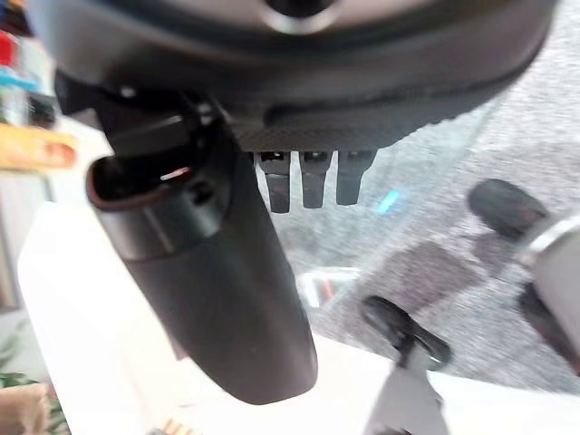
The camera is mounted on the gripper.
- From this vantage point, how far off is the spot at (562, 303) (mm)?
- Maybe 199mm.
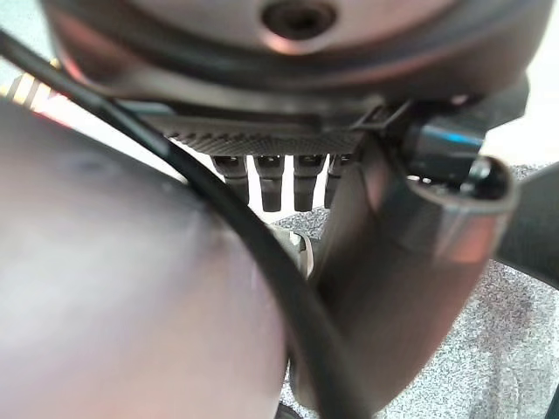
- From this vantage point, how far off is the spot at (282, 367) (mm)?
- Maybe 84mm.
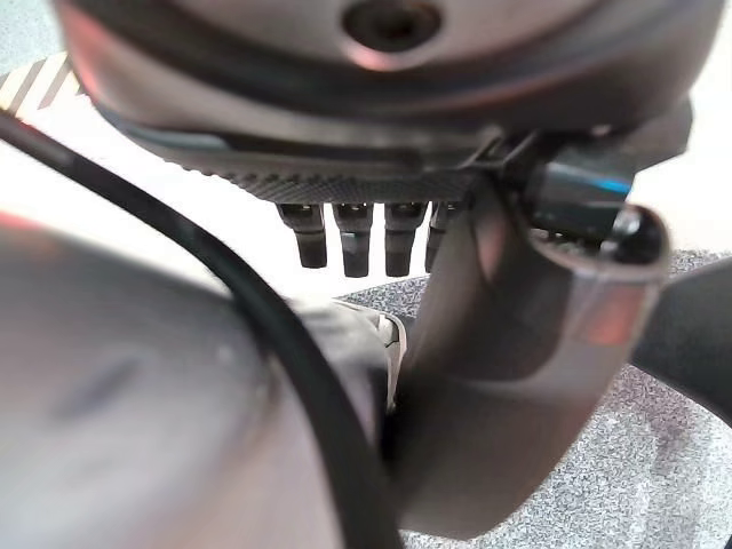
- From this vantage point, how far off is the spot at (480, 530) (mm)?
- Maybe 89mm.
